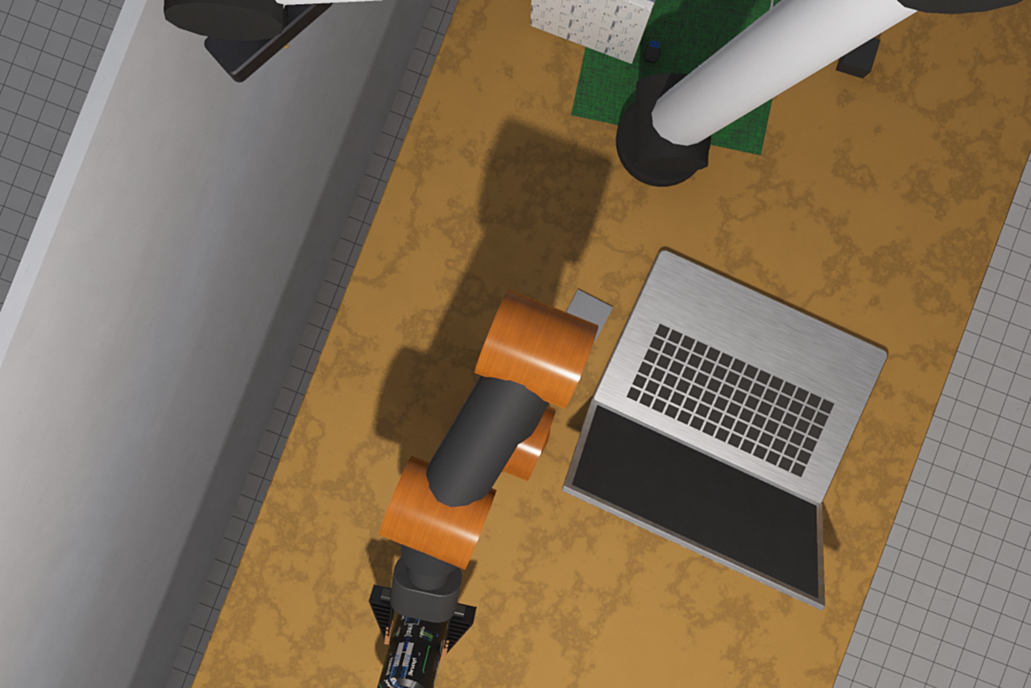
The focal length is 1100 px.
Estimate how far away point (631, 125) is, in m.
1.501
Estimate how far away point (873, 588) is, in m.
2.433
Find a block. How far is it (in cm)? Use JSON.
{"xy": [859, 59], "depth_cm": 150.5}
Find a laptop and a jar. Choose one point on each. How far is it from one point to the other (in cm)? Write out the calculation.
Laptop: pixel (725, 424), depth: about 151.0 cm
Jar: pixel (413, 653), depth: about 137.2 cm
Difference across the image: about 49.8 cm
Depth difference = 151.0 - 137.2 = 13.8 cm
Total distance = sqrt(difference across the image^2 + depth difference^2) = sqrt(49.8^2 + 13.8^2) = 51.7 cm
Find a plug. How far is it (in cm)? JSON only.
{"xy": [652, 51], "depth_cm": 153.0}
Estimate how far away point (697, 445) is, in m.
1.510
